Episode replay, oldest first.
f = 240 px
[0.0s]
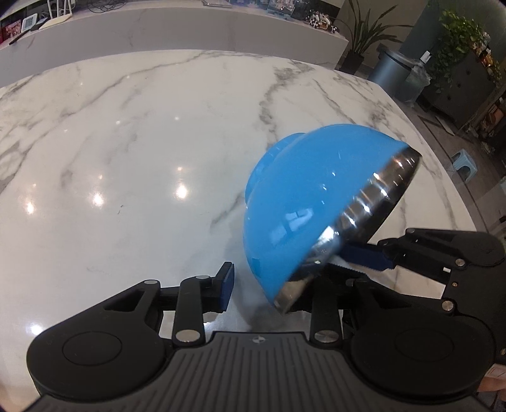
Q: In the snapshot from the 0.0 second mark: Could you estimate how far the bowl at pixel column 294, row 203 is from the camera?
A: 0.091 m or so.
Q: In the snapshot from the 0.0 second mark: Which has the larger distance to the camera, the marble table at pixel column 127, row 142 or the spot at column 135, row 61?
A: That would be the spot at column 135, row 61.
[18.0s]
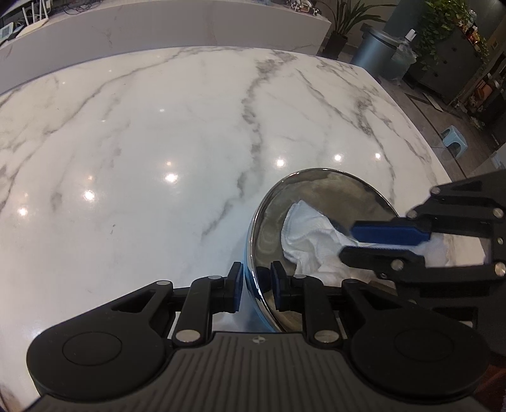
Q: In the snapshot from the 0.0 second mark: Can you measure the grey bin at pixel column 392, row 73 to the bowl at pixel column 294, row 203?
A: Estimated: 1.792 m.
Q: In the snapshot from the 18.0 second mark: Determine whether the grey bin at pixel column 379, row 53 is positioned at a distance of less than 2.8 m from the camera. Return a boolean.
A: True
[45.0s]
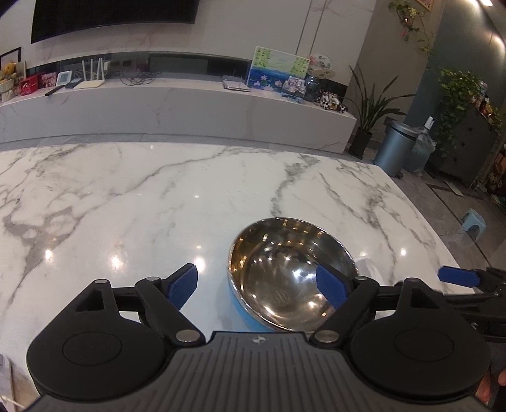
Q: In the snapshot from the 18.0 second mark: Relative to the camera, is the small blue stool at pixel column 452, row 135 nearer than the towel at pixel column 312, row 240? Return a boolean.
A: False
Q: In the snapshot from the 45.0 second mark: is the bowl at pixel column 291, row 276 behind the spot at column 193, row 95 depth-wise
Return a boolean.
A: False
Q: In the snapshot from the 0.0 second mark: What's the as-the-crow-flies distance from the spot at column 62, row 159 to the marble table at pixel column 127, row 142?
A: Roughly 0.074 m.
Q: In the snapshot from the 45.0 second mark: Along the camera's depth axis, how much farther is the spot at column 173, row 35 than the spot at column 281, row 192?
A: 0.666 m farther.
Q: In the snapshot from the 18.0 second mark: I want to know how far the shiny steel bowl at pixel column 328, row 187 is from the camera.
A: The depth is 0.182 m.
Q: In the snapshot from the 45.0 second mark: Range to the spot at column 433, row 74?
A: Around 1.443 m.
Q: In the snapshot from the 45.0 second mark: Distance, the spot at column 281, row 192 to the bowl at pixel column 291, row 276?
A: Somewhere around 0.200 m.
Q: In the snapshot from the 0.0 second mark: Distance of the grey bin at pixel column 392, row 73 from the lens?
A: Approximately 1.264 m.
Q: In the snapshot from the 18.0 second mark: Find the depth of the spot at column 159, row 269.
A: Somewhere near 0.166 m.
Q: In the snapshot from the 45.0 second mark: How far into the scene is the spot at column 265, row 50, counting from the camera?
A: It's about 1.247 m away.
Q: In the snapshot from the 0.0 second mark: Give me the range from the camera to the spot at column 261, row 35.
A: That's 1.069 m.
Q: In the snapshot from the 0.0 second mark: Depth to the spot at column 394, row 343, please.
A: 0.051 m or so.
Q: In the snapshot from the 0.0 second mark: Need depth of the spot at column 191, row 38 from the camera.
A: Close to 0.983 m.
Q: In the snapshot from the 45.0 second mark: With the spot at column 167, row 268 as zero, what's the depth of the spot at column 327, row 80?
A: Roughly 1.192 m farther from the camera.
